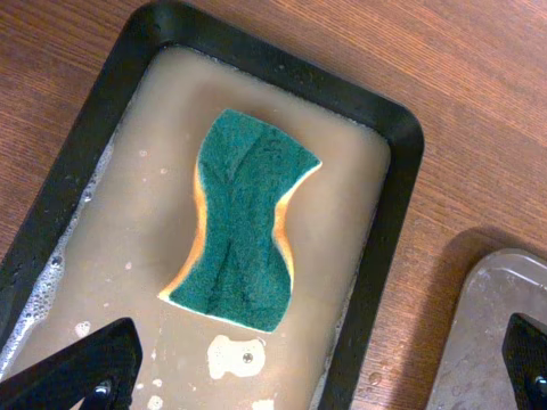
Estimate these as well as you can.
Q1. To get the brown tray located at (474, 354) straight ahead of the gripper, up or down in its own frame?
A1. Down

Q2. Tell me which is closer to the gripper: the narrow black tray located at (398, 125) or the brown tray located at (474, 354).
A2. The narrow black tray

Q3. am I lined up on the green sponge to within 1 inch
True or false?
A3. False

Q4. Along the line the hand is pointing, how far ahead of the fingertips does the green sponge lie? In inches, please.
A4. Around 4.5 inches

